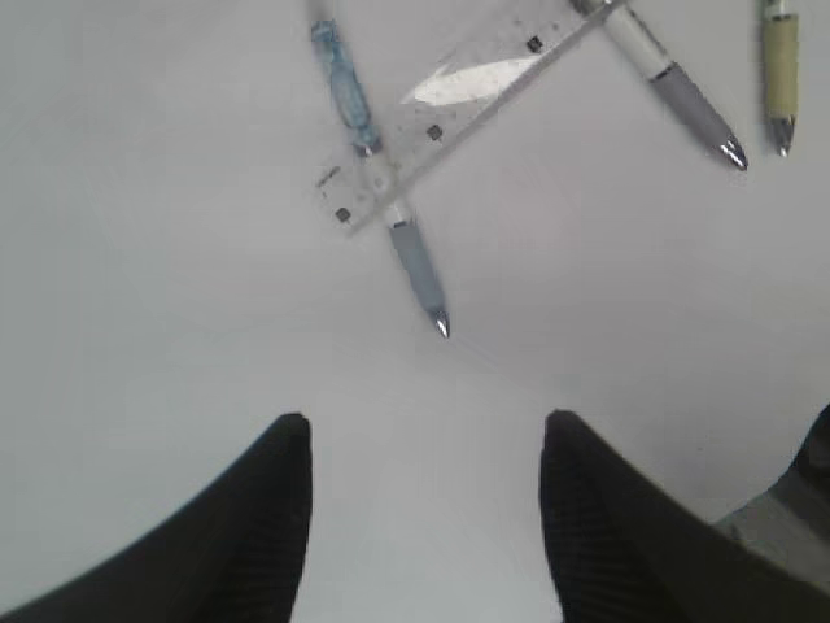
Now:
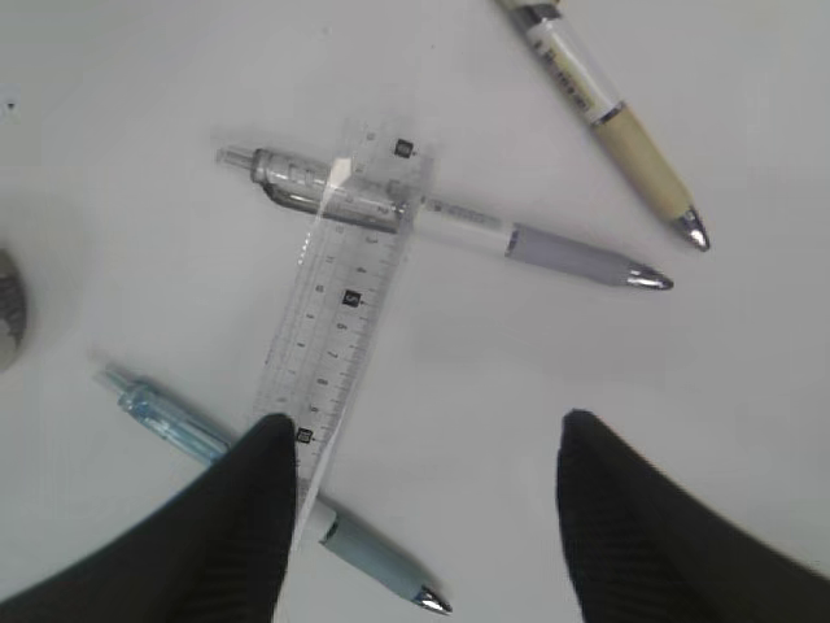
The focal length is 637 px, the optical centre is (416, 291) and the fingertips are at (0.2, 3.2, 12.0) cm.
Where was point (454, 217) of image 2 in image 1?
[639, 28]
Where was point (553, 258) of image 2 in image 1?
[685, 100]
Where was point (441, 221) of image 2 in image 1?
[628, 26]
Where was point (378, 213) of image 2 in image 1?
out of view
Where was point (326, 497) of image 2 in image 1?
[408, 202]
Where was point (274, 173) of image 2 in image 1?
out of view
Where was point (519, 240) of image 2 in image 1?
[669, 74]
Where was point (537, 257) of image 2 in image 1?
[674, 95]
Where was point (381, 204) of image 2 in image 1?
out of view
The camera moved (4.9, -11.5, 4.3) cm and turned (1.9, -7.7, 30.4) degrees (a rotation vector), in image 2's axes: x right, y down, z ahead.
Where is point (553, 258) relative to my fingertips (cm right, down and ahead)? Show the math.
Same point in image 1: (685, 100)
Lens distortion: small
With the camera's turn undone = (685, 100) rotated by (-1.9, 7.7, -30.4) degrees = (646, -25)
Shift in y = -25 - 258 = -283 px
Pixels from centre = -25 - 291 = -316 px
Depth = (focal length * move down - pixels from centre * move ahead) / shift = (637 * (-11.5) - (-316) * 4.3) / (-283) = (-7325.5 - (-1358.8)) / (-283) = -5966.7 / (-283) = 21.1 cm
Right of the camera = (x - centre x) * depth / focal length = (553 - 416) * 21.1 / 637 = 4.5 cm
Down from the camera = (y - centre y) * depth / focal length = (258 - 291) * 21.1 / 637 = -1.1 cm
From the fingertips = (right, down, depth) - fingertips = (4.5, -1.1, 21.1) - (0.2, 3.2, 12.0) = (4.3, -4.3, 9.1) cm
Between the fingers? no
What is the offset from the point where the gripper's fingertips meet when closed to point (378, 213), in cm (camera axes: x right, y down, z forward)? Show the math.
Same point in image 1: out of view, so can't triangulate
Depth by eye ~ 19.8 cm
Right of the camera = (x - centre x) * depth / focal length = (378 - 416) * 19.8 / 637 = -1.2 cm
Down from the camera = (y - centre y) * depth / focal length = (213 - 291) * 19.8 / 637 = -2.4 cm
From the fingertips = (right, down, depth) - fingertips = (-1.2, -2.4, 19.8) - (0.2, 3.2, 12.0) = (-1.4, -5.6, 7.8) cm
Between the fingers? no
